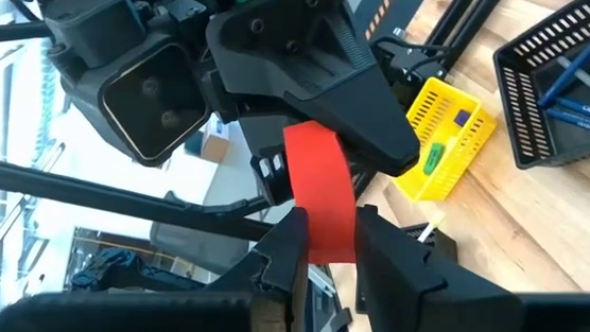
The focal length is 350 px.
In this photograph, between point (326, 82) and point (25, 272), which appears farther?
point (25, 272)

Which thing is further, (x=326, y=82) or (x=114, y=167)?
(x=114, y=167)

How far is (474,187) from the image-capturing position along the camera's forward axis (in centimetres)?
44.0

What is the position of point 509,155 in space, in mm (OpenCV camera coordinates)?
(260, -13, 408)

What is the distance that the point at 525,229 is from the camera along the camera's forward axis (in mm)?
368

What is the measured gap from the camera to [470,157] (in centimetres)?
44.3

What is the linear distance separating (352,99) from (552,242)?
1.130ft

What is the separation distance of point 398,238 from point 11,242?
17.631ft

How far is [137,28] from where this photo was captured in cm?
13.9

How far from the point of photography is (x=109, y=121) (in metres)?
0.137

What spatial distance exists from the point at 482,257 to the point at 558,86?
20.9 centimetres

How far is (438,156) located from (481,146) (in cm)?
6.8

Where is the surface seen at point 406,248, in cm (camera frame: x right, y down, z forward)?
(2.5, 1.8, 7.6)

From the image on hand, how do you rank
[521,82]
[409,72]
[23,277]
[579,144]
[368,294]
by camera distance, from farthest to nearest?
[23,277] → [409,72] → [521,82] → [579,144] → [368,294]

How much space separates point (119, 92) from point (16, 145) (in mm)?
5143

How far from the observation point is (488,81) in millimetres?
466

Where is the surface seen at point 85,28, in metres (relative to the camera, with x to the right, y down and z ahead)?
(-0.077, -0.051, 0.127)

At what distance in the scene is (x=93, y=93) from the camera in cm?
13.1

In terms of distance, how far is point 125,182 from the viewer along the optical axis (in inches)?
186.30

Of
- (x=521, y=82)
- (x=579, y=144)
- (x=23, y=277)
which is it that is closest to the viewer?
(x=579, y=144)

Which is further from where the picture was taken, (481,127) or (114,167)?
(114,167)

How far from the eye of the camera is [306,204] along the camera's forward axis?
0.110m

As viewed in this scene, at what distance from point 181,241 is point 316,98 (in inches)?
60.76
